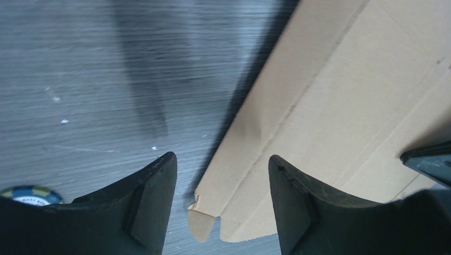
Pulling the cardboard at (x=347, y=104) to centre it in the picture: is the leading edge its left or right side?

Left

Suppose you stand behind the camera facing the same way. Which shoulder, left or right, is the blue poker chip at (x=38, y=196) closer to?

Left

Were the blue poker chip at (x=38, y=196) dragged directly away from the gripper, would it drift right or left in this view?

Left

